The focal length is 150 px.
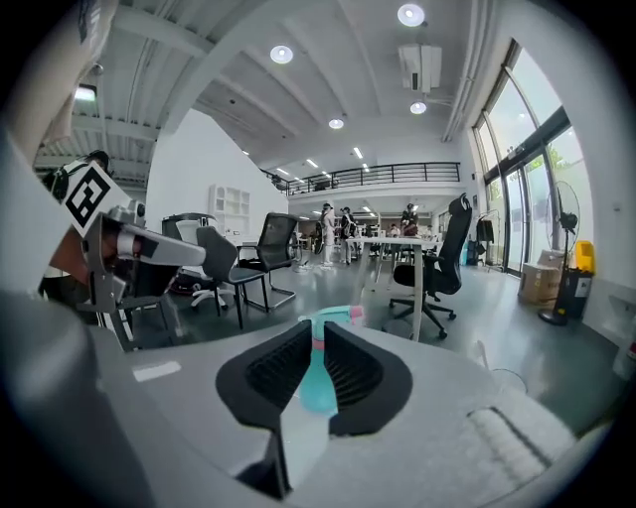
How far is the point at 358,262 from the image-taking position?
160.89 inches

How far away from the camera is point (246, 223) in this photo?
11.787 feet

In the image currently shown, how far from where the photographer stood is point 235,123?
4.701 meters

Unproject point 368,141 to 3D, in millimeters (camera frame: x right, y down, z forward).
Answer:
(1964, -4338, 5010)

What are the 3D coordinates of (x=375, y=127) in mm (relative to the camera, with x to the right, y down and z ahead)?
(2190, -4783, 4639)

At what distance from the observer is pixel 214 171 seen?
265.7 cm

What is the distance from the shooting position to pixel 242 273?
117.1 cm

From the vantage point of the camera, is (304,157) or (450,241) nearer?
(450,241)

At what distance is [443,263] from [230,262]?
1556 mm

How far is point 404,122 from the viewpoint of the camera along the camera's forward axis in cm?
406.8

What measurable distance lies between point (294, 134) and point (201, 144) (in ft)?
16.330

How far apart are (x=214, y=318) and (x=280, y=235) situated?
1.032 metres

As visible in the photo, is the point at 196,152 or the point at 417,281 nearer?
the point at 417,281

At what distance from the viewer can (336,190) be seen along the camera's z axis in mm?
5790

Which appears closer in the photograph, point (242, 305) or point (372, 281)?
point (242, 305)

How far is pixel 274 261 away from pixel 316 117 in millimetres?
6412

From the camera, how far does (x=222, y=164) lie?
2.796m
